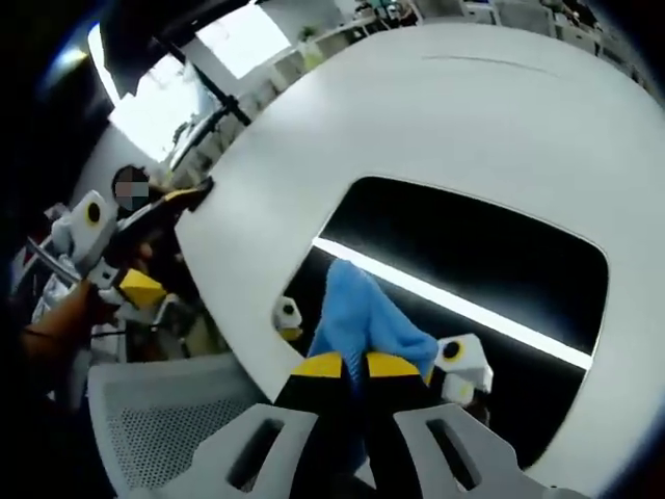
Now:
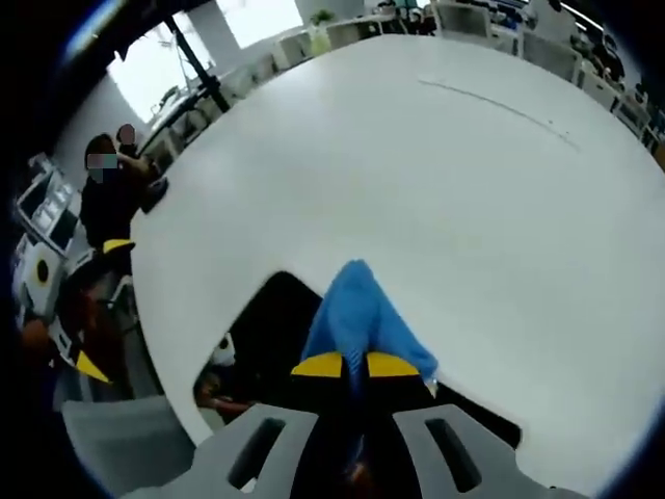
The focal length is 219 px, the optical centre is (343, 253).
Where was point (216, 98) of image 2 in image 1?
[237, 114]
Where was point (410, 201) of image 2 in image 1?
[444, 119]
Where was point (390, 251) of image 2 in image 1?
[441, 146]
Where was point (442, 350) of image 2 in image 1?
[507, 194]
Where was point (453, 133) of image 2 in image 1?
[458, 81]
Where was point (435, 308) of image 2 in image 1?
[489, 169]
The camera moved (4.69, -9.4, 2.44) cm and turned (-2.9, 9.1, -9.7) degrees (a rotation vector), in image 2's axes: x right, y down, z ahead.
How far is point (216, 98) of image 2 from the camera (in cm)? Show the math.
Match in image 1: (237, 114)
Lens distortion: too large to triangulate
Estimated depth ≈ 56.9 cm
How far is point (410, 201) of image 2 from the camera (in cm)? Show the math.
Match in image 1: (444, 119)
Lens distortion: too large to triangulate
Estimated depth ≈ 17.4 cm
